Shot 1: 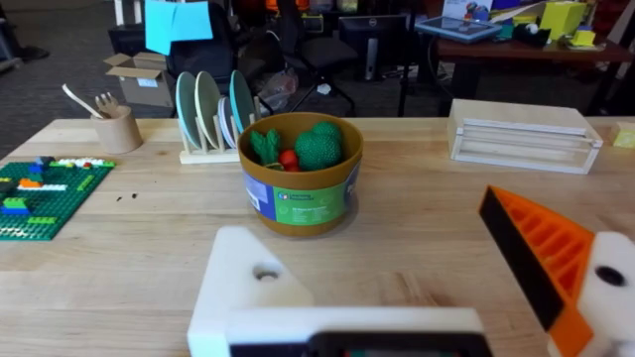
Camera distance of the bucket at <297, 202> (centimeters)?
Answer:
Approx. 37.2 centimetres.
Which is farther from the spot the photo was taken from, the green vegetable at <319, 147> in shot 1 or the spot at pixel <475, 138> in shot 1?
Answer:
The spot at pixel <475, 138> in shot 1.
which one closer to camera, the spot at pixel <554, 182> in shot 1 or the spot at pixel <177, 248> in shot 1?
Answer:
The spot at pixel <177, 248> in shot 1.
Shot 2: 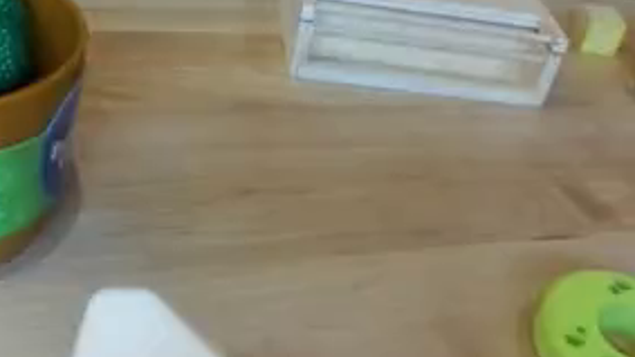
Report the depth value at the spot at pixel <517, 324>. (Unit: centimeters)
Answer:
Approx. 40.6 centimetres.
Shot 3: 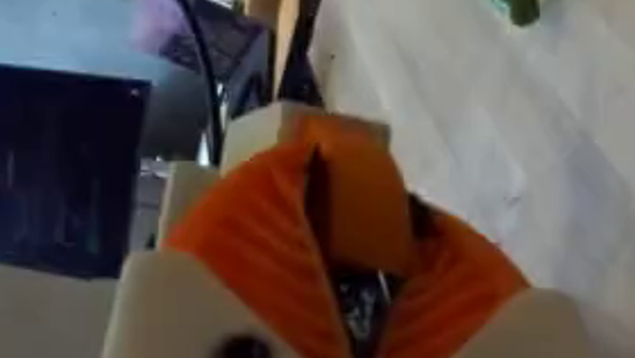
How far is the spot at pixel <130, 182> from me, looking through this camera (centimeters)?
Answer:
Approx. 205.7 centimetres.
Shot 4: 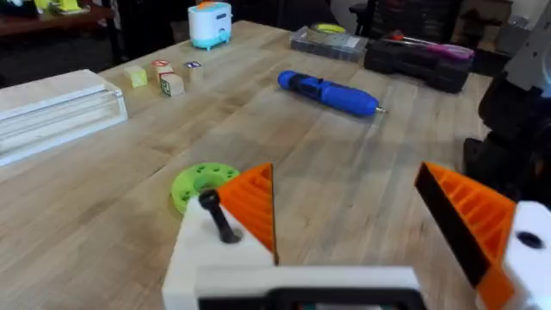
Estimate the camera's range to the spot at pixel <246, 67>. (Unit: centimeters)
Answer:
Approx. 73.2 centimetres.
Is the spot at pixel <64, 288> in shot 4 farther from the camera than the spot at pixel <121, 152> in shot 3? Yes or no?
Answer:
No.
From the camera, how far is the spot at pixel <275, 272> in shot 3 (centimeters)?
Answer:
Approx. 16.4 centimetres.
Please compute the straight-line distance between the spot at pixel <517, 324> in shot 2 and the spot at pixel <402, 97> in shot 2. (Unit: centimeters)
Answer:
Approx. 20.2 centimetres.
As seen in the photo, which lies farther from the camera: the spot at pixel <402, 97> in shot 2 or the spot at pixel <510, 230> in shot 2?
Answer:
The spot at pixel <402, 97> in shot 2.
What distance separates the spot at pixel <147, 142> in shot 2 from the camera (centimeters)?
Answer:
Approx. 46.2 centimetres.
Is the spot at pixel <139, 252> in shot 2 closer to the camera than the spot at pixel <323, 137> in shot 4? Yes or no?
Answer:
Yes.
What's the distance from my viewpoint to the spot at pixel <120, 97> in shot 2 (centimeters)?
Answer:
Approx. 49.1 centimetres.
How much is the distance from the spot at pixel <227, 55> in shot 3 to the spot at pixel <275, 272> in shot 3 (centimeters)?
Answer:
Approx. 148.8 centimetres.
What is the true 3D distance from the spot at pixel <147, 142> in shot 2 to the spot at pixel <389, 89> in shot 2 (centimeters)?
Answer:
Approx. 18.3 centimetres.
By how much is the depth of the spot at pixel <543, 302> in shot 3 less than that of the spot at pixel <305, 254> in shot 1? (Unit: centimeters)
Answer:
23.2 centimetres.
